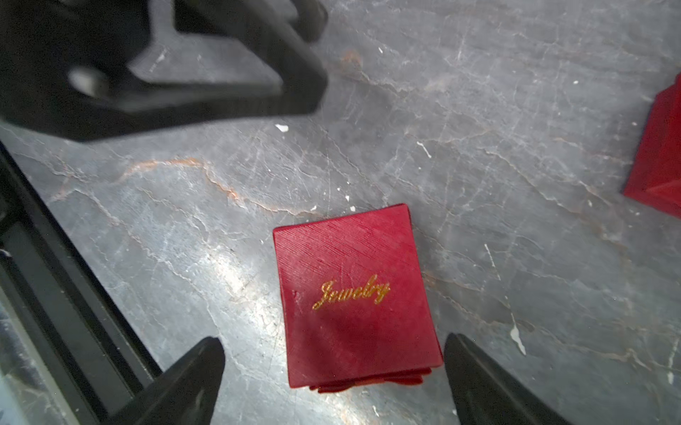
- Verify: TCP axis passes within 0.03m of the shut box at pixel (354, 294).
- yes
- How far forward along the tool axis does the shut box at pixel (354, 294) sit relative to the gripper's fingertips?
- 39mm
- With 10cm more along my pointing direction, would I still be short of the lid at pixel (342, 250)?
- no
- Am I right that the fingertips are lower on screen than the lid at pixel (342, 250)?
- yes
